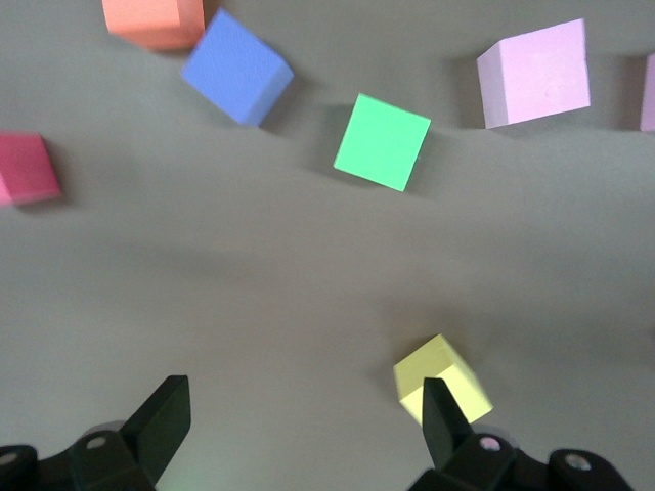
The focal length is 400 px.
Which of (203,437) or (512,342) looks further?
(203,437)

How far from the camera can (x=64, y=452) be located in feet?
0.35

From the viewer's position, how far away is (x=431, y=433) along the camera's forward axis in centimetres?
13.5

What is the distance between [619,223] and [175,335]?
18.46 inches

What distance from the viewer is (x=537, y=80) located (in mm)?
299

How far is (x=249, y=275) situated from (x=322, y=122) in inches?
6.76

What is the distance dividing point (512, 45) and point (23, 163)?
436mm

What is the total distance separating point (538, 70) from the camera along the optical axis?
297 millimetres

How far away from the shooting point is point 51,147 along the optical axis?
1.299ft

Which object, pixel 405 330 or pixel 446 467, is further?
pixel 405 330

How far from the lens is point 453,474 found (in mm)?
88

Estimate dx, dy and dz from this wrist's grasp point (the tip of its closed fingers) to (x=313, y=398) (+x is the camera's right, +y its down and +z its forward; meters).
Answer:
(-0.009, 0.105, 0.281)

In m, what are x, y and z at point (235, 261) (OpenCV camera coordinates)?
(-0.098, 0.012, 0.412)

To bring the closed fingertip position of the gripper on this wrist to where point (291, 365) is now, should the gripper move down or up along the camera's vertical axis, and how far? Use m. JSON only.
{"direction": "down", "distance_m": 0.065}

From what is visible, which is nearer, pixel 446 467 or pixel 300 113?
pixel 446 467

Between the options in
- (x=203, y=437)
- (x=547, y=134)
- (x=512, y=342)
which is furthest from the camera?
(x=203, y=437)

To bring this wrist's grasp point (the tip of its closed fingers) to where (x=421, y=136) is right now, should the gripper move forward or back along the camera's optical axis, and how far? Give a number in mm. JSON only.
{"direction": "forward", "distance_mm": 149}

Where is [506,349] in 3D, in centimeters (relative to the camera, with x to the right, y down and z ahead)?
(18.5, 10.5, 41.6)

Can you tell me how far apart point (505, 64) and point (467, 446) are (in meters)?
0.29

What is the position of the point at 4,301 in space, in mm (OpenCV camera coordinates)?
(-365, 58, 440)

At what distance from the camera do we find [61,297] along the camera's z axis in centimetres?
43.5

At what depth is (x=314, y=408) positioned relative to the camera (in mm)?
448

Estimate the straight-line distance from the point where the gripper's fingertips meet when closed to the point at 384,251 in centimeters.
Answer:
25.2

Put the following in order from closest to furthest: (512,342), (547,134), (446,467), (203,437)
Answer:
1. (446,467)
2. (547,134)
3. (512,342)
4. (203,437)

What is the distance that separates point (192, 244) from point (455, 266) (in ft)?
0.89

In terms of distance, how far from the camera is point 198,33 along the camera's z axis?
13.66 inches

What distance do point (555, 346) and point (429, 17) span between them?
1.134 ft
